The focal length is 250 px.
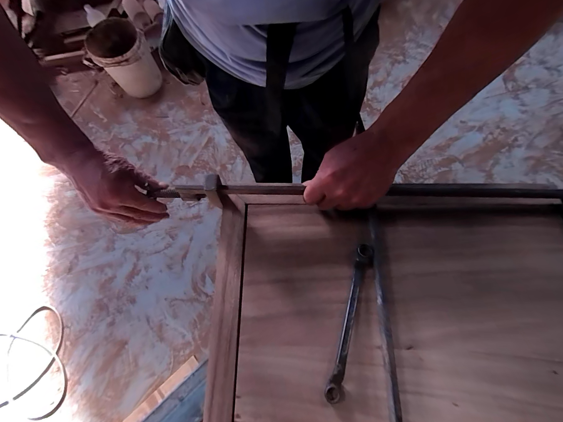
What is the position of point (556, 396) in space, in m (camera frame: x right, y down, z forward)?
(0.332, 0.224, 0.296)

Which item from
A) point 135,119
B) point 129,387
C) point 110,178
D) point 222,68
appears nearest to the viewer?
point 110,178

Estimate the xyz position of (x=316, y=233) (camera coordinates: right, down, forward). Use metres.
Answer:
(0.052, 0.033, 0.363)

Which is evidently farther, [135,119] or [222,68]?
[135,119]

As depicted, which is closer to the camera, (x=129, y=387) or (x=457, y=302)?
(x=457, y=302)

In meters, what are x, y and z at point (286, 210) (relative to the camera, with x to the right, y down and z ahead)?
(0.008, 0.000, 0.372)

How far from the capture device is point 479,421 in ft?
0.956

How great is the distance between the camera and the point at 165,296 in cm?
103.6

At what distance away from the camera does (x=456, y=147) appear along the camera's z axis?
1.198m

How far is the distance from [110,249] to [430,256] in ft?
4.042

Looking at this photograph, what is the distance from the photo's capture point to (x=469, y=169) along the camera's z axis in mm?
1169

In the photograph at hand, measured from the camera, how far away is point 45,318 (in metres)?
1.001

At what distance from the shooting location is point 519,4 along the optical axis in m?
0.220

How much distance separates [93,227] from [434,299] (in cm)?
133.0

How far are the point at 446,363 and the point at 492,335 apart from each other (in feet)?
0.241

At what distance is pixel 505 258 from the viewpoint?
345 mm

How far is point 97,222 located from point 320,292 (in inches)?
47.49

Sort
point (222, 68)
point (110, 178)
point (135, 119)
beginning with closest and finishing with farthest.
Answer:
point (110, 178) < point (222, 68) < point (135, 119)

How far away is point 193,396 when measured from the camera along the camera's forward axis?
330 millimetres

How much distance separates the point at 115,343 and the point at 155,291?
0.245 meters

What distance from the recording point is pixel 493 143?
121.3cm

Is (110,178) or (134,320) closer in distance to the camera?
(110,178)

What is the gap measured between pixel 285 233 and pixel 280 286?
76 millimetres
